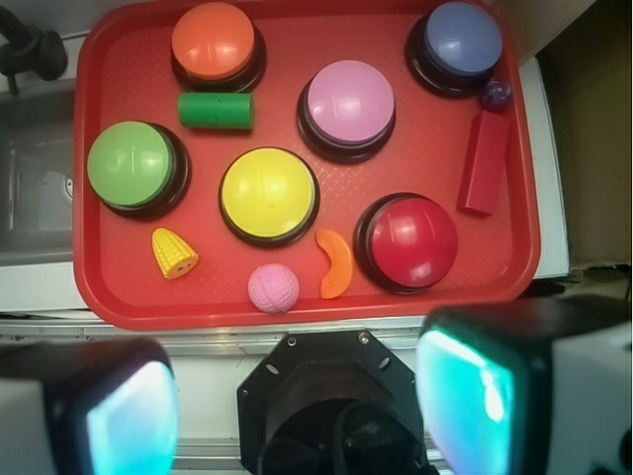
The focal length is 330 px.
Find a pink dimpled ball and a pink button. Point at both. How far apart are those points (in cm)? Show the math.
Pink dimpled ball: at (274, 288), depth ≈ 25.2 cm
Pink button: at (348, 106), depth ≈ 26.2 cm
Gap across the image ≈ 15.7 cm
Depth gap = 26.2 − 25.2 = 1.0 cm
Distance = √(gap across the image² + depth gap²) = √(15.7² + 1.0²) = 15.7 cm
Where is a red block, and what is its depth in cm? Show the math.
Location: (484, 163)
Edge pixels: (468, 159), (503, 166)
Size in pixels = √((503 − 468)² + (166 − 159)²) = 36 px
Real size ≈ 3.3 cm
Depth = focal length × real size ÷ size in pixels = 330 × 3.3 ÷ 36 = 30.2 cm
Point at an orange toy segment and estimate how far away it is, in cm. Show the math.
Location: (335, 264)
Edge pixels: (333, 231), (338, 296)
Size in pixels = √((338 − 333)² + (296 − 231)²) = 65 px
Real size ≈ 5.6 cm
Depth = focal length × real size ÷ size in pixels = 330 × 5.6 ÷ 65 = 28.4 cm
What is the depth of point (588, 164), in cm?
27.8
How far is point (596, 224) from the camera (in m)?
0.28
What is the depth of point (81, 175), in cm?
27.7
